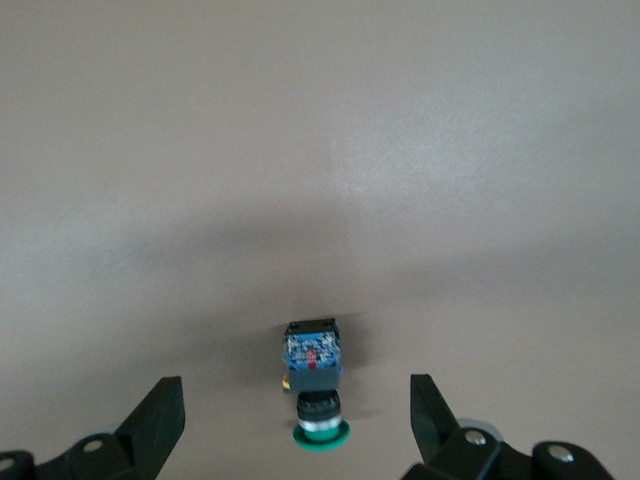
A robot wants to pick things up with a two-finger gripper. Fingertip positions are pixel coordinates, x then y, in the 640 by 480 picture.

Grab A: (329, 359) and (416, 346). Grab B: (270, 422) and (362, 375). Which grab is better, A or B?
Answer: B

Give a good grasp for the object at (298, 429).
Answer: [[272, 383], [358, 376]]

